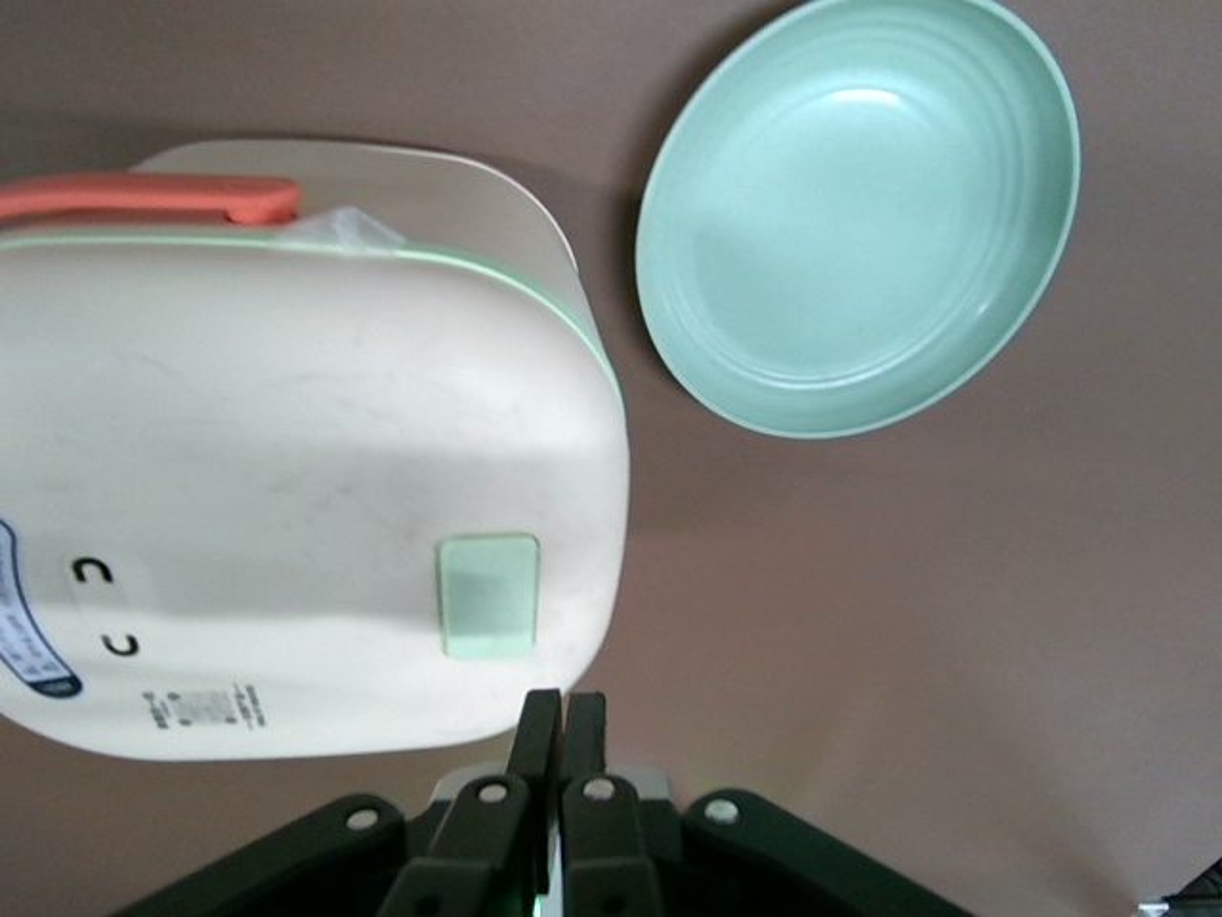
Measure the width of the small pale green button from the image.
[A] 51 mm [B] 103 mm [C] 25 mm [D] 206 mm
C
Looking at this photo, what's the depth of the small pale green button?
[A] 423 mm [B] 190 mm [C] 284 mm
B
